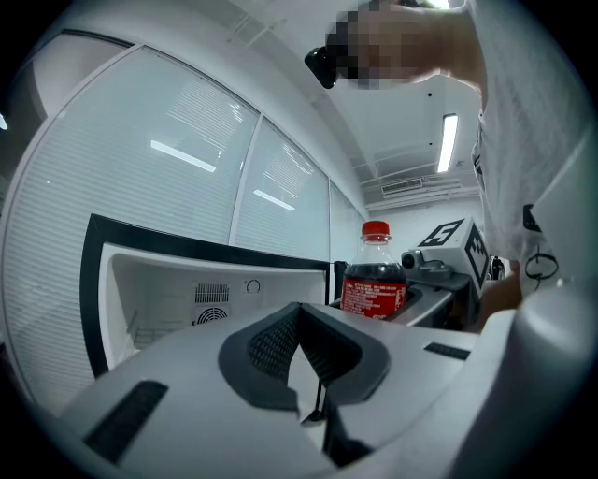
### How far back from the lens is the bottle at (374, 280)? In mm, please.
roughly 106 millimeters

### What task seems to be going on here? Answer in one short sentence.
It looks like a gripper is being used to handle a drink bottle near an open compartment, perhaps to put it in or take it out.

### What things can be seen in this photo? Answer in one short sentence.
There is a red-capped bottle of dark drink, an open white compartment with a small fan vent, a block with black-and-white markers, glass panels, ceiling lights and part of a person.

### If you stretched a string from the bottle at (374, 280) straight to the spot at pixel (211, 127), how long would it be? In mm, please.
roughly 1003 millimeters

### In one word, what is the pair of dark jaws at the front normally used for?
Gripping

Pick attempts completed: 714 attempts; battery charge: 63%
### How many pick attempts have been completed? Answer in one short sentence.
714 pick attempts have been completed.

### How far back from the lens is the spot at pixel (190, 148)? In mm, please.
roughly 524 millimeters

